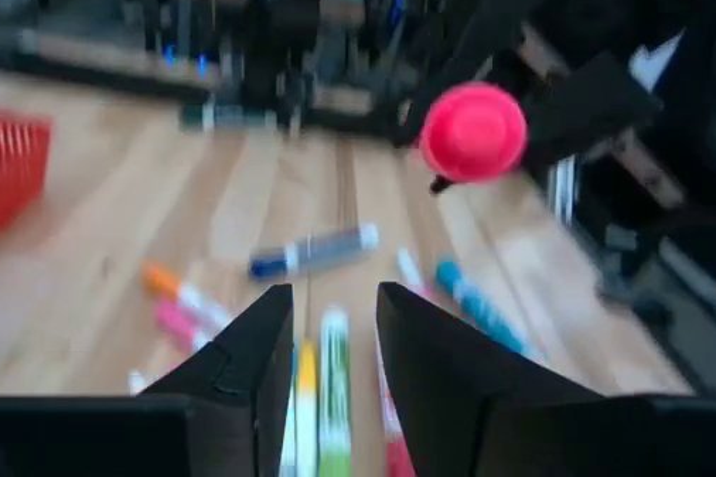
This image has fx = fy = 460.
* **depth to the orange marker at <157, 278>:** 31.2cm.
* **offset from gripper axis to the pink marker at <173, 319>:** Left by 8.8cm; down by 9.6cm.
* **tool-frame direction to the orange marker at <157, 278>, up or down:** Down.
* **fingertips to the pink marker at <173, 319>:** 20.0cm.
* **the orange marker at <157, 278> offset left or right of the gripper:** Left by 10.6cm.
